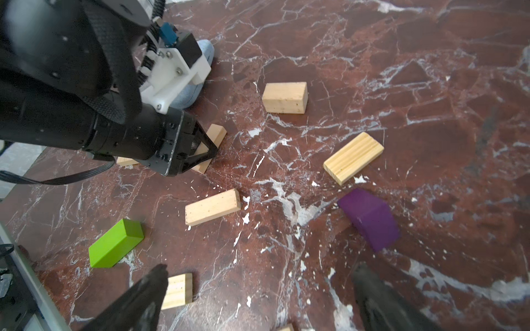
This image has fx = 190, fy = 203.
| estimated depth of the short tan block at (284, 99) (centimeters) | 26.1 |
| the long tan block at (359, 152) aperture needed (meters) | 0.031 |
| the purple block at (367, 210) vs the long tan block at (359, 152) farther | long tan block |
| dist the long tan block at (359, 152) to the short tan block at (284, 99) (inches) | 4.6 |
